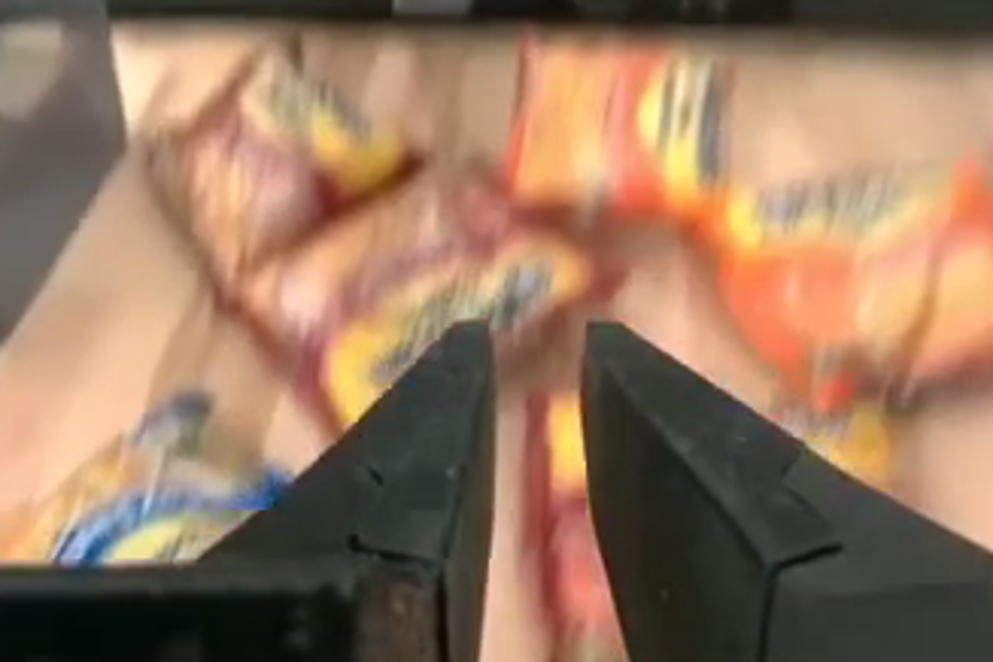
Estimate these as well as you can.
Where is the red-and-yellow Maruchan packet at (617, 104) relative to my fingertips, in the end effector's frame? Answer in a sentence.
Go 7.7 cm to the right, 7.8 cm down and 40.4 cm forward.
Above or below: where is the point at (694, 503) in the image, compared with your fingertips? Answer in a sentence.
In the image, the point at (694, 503) is below the fingertips.
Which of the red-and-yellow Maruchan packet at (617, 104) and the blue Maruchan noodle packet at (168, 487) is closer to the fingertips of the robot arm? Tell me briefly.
The blue Maruchan noodle packet is nearer.
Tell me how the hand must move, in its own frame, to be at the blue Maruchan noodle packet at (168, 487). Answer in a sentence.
The gripper should go 11.1 cm to the left, 16.3 cm down and 19.5 cm forward.
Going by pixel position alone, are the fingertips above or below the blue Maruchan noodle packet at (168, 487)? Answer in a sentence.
The fingertips appear above the blue Maruchan noodle packet at (168, 487) in the photo.
